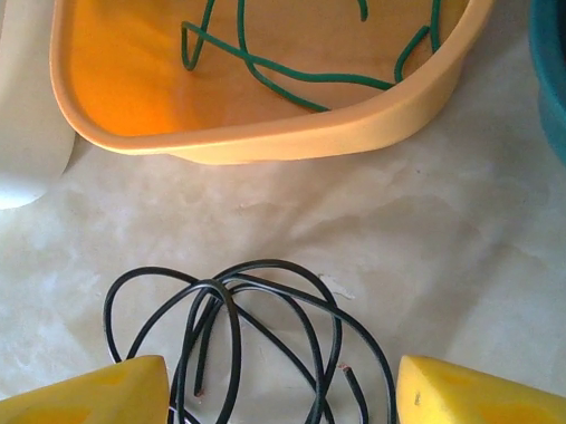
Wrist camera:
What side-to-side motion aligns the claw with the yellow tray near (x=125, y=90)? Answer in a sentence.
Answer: To be in line with the yellow tray near (x=125, y=90), the fingertips should slide 7.0 centimetres to the left.
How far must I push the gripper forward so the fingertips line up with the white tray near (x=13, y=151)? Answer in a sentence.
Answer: To be level with the white tray near (x=13, y=151), the gripper must still advance 13.1 centimetres.
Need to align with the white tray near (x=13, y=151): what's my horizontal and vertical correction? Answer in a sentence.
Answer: To aim the arm at the white tray near (x=13, y=151), jog it 12.7 centimetres to the left and 0.9 centimetres up.
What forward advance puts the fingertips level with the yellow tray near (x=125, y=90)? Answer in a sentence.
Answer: The remaining forward travel before the fingers are even with the yellow tray near (x=125, y=90) is 13.4 centimetres.
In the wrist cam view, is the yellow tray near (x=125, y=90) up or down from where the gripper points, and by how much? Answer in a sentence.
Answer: The vertical component of the yellow tray near (x=125, y=90)'s offset from the gripper axis, in the wrist image, is 3.6 centimetres up.
